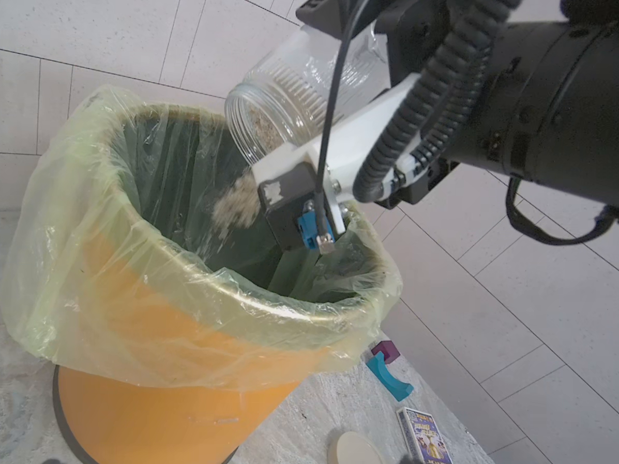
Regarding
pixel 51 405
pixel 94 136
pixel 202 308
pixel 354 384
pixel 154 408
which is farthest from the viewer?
pixel 354 384

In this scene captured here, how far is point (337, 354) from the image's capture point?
22.4 cm

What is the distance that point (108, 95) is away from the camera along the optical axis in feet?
0.721

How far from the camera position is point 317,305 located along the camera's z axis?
0.642 ft

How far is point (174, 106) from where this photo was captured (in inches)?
11.20

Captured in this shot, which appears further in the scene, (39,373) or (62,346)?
(39,373)

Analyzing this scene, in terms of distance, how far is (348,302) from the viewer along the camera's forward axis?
220 millimetres

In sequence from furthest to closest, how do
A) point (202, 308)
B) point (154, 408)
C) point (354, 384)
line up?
point (354, 384) → point (154, 408) → point (202, 308)

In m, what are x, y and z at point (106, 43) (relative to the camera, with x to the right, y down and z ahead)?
(-0.256, -0.222, 0.418)

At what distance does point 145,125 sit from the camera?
0.257 metres

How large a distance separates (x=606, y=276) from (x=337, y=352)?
544 millimetres

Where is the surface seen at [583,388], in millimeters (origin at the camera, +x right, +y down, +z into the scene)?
(408, 230, 611)

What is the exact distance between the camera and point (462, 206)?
69.3 cm

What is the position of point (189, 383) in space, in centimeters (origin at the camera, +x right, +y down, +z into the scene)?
(-7.2, 8.6, 19.2)

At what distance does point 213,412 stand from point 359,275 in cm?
13.8

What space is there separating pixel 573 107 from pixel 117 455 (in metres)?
0.354

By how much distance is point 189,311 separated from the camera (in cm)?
16.5

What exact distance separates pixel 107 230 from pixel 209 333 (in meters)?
0.074

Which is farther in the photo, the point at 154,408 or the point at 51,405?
the point at 51,405

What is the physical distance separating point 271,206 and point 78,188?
0.343ft

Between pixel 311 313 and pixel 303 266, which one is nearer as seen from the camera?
pixel 311 313

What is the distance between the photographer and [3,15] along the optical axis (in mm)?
330

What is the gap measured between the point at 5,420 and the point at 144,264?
0.262 meters
